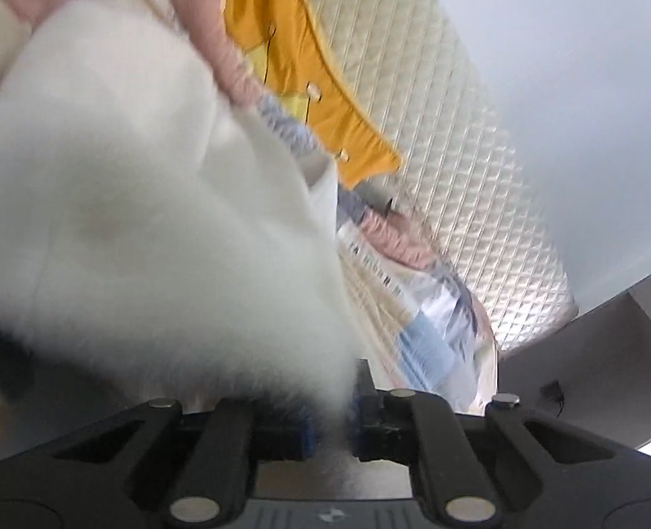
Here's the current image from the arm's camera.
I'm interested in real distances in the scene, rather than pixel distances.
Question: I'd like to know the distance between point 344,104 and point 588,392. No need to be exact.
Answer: It comes to 156 centimeters.

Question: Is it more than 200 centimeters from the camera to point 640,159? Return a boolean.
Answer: False

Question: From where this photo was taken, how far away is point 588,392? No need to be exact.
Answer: Looks like 174 centimeters.

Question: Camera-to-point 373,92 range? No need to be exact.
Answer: Roughly 122 centimeters.

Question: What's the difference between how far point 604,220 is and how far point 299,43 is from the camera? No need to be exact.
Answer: Around 52 centimeters, I think.

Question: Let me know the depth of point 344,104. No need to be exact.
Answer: It's about 112 centimeters away.

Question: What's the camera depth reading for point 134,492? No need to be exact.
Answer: 7 centimeters from the camera.

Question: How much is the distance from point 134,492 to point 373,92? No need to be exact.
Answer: Around 127 centimeters.

